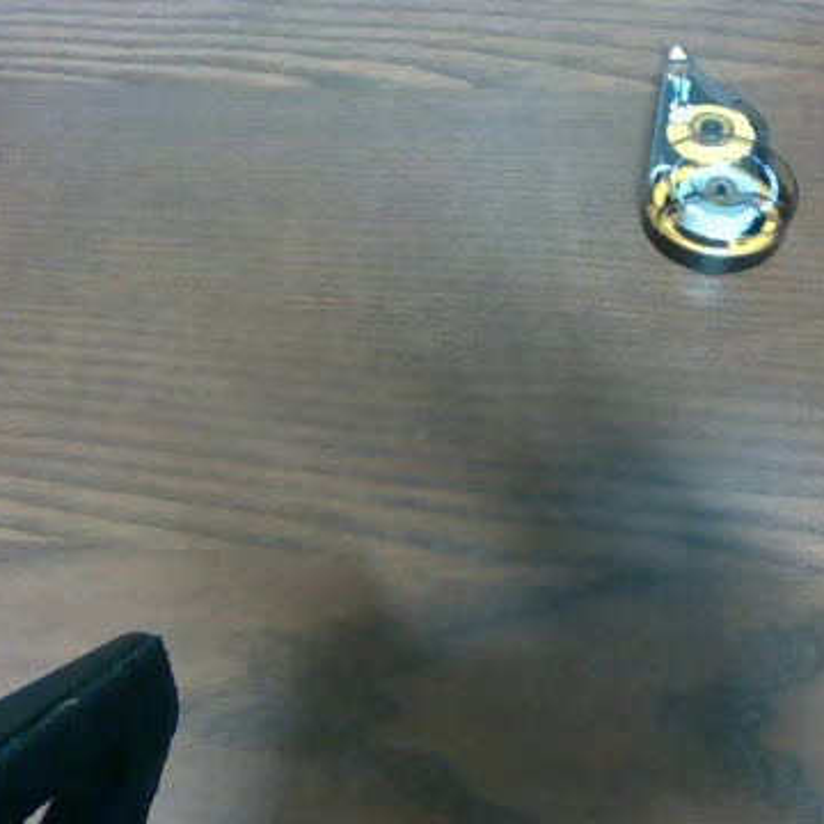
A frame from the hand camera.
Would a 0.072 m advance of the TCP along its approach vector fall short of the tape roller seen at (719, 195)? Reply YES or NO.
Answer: YES
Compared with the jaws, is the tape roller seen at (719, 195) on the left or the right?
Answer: From what I can see, right.
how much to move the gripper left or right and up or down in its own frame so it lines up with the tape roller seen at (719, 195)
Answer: Go 0.065 m right and 0.032 m up.
